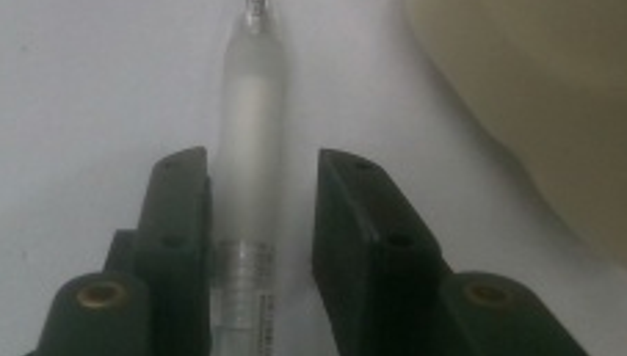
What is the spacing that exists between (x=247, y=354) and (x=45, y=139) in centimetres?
5.4

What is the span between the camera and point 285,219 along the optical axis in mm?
113

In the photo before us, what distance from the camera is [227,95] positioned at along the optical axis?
115mm

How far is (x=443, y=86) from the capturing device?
0.127 meters

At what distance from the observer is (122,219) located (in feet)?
0.349

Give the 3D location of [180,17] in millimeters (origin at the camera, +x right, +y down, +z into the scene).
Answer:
(-27, -32, 118)

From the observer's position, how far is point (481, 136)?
126 mm

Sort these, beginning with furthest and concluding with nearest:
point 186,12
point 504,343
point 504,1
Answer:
point 186,12
point 504,1
point 504,343

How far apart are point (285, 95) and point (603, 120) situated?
0.176ft

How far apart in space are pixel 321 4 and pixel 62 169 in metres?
0.062

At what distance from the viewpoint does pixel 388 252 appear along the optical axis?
74mm

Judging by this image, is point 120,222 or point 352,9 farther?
point 352,9

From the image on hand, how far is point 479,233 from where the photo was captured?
0.398 ft

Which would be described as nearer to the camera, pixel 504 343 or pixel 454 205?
pixel 504 343

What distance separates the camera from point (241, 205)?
10.6cm

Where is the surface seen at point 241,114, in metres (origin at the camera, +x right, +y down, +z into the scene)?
(-0.014, -0.012, 0.113)

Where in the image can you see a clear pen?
[247, 191]
